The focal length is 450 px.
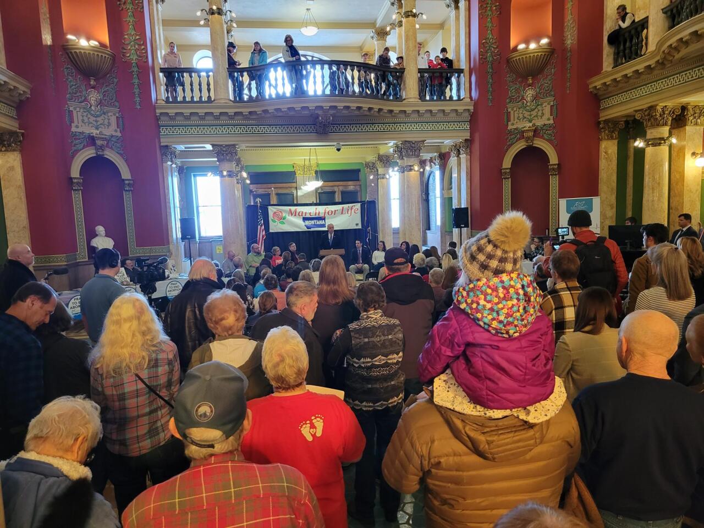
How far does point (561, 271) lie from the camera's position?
3.19 metres

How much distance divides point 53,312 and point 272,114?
888 cm

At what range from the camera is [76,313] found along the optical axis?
6.69 m

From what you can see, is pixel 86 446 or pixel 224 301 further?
pixel 224 301

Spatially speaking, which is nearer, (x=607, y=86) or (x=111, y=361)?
(x=111, y=361)

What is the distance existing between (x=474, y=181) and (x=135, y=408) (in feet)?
35.0

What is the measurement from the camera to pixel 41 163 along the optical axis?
8867 mm

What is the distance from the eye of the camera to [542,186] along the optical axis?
37.8 feet

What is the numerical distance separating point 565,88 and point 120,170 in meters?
10.4

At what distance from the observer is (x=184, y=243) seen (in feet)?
51.6

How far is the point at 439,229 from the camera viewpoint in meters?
16.6

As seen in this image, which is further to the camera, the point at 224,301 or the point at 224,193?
the point at 224,193

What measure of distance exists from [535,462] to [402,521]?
1.46 m

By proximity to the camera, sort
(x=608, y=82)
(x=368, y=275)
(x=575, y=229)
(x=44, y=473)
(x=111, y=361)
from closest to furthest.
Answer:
1. (x=44, y=473)
2. (x=111, y=361)
3. (x=575, y=229)
4. (x=368, y=275)
5. (x=608, y=82)

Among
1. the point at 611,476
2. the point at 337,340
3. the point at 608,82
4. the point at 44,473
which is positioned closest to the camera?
the point at 44,473

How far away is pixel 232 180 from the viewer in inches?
433

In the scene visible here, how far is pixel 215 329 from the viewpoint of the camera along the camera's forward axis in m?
2.64

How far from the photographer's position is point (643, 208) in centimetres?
933

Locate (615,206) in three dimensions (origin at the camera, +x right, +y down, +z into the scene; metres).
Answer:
(6.11, -1.33, 10.37)

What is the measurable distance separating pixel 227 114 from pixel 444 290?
7.99m

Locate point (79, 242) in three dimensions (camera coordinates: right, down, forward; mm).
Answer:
(-5848, -454, 9586)

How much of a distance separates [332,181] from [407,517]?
14.6 m

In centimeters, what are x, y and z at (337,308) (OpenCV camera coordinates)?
(-11, 34, 348)
